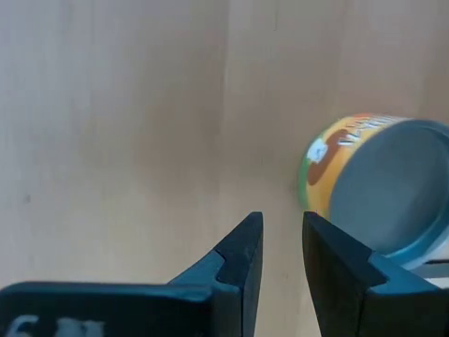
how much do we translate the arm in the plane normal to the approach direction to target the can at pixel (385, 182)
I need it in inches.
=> 1.9 inches to the right, 0.3 inches up
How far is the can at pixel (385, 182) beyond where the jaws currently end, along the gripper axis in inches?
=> Roughly 1.0 inches
